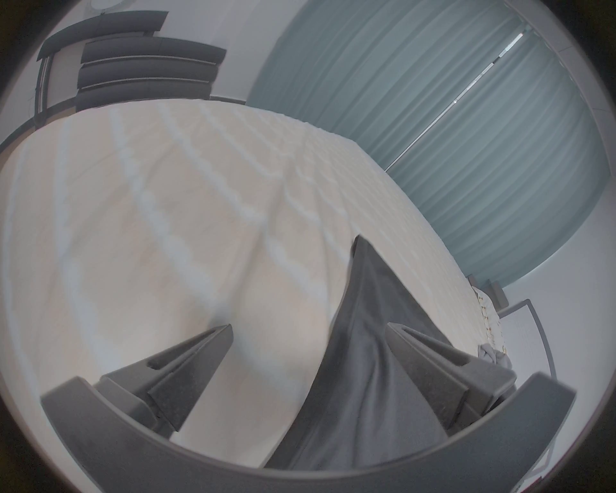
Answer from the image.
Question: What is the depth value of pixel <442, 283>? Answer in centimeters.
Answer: 42.5

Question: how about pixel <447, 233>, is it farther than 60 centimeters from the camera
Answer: Yes.

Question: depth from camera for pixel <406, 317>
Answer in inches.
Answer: 7.8

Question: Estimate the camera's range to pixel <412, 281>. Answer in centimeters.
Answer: 28.2

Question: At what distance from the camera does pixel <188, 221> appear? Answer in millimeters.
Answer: 114

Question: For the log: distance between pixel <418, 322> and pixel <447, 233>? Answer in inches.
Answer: 57.0

